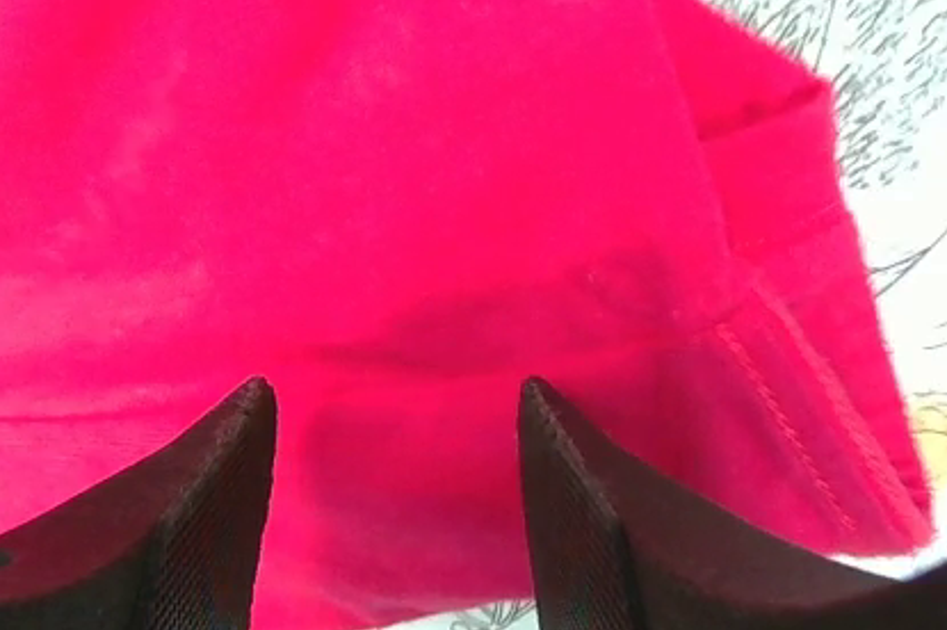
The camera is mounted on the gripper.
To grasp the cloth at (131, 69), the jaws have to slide left.
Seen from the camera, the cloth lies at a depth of 0.159 m.
